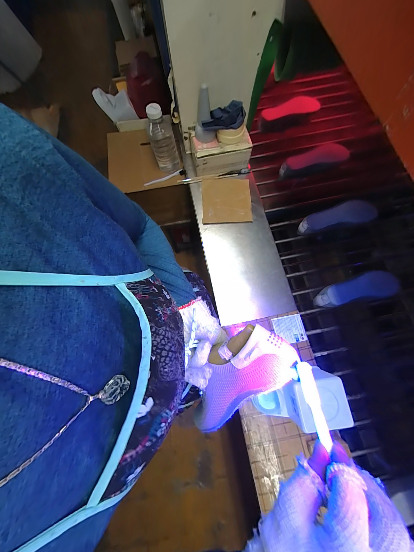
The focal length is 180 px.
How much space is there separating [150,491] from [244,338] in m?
1.559

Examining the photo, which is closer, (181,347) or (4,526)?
(4,526)

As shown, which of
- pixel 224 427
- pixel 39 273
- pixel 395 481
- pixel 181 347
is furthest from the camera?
pixel 224 427

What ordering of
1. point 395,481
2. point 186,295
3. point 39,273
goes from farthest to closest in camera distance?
point 395,481, point 186,295, point 39,273

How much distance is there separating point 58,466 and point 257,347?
7.59 inches

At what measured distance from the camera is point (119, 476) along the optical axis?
0.485ft

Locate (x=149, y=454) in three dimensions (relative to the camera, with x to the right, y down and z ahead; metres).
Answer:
(-0.052, 0.161, 0.166)

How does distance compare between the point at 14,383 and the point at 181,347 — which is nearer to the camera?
the point at 14,383

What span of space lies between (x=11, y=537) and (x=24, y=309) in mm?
120

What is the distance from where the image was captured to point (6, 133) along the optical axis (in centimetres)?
10.4

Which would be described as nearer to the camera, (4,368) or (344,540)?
(4,368)

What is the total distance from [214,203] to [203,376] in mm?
557

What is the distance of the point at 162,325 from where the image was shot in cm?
17.1

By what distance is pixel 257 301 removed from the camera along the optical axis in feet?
1.884

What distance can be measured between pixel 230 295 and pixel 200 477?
4.252ft

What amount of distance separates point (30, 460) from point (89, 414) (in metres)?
0.035

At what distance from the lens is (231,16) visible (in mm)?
438

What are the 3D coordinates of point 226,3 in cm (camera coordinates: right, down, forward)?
(4.3, -60.0, 40.6)

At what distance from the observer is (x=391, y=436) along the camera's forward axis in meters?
0.502

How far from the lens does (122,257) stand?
0.177 meters

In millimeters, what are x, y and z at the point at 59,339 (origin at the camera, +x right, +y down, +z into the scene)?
(-94, 41, 118)

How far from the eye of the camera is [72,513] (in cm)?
12.6

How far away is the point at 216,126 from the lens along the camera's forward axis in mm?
579
